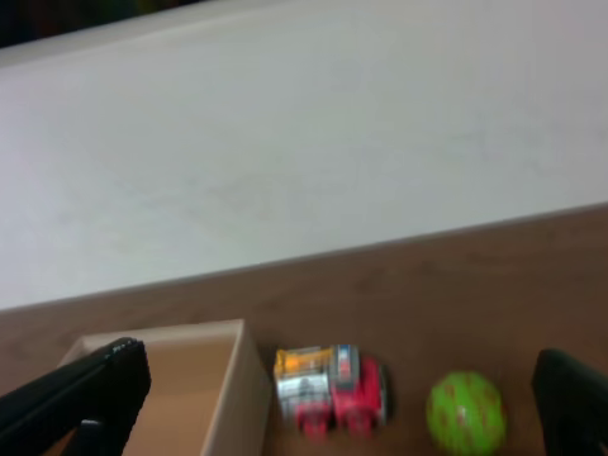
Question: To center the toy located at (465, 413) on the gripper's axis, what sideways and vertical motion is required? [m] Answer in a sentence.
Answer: The in-plane displacement from the gripper axis to the toy located at (465, 413) amounts to 0.102 m right and 0.201 m down.

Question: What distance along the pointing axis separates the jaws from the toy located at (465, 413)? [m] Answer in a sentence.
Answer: The approach depth from the fingertips to the toy located at (465, 413) is about 0.164 m.

